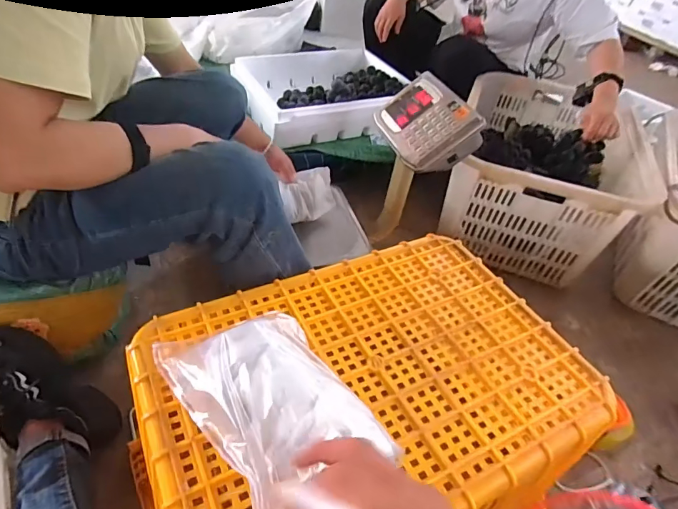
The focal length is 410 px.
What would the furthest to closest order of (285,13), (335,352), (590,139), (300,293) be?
(285,13), (590,139), (300,293), (335,352)

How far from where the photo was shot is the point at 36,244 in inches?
20.51

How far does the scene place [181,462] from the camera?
1.249 ft

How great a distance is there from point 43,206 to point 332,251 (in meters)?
0.568

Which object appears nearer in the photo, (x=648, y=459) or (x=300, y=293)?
(x=300, y=293)

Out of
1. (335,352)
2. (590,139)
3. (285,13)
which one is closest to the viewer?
(335,352)

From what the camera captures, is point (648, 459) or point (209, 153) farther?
point (648, 459)

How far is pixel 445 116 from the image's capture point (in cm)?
81.5

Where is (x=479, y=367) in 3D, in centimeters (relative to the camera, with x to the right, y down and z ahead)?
(16.8, 13.6, 51.8)

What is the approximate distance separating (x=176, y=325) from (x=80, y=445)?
0.250m

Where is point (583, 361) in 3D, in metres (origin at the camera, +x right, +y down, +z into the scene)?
(0.299, 0.132, 0.542)

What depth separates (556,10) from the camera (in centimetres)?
111.2

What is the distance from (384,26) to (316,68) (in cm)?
23.1

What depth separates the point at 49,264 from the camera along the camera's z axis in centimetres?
53.4

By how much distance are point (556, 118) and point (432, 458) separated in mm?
1097

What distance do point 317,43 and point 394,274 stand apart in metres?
1.277

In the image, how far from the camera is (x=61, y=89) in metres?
0.421

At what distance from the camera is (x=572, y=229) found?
897mm

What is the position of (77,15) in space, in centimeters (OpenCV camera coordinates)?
(-28.4, -26.0, 42.6)

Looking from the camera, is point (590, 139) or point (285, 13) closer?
point (590, 139)

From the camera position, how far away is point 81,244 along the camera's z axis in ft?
1.681

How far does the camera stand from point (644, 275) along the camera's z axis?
0.960m

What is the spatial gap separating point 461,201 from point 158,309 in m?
0.707
